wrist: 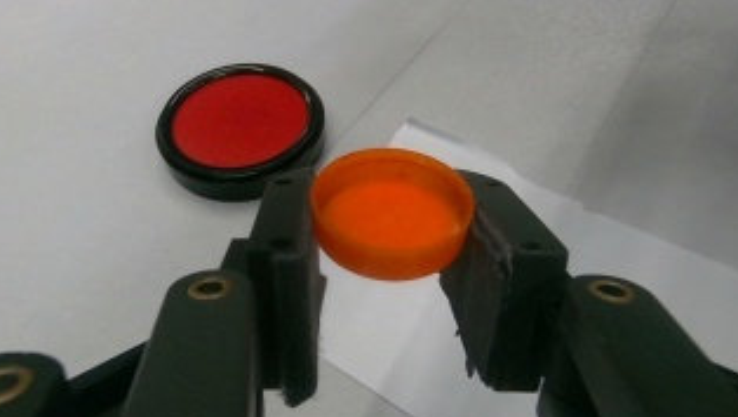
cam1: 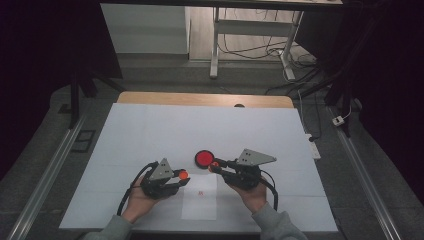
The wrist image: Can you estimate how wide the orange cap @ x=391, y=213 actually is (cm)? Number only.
2.4
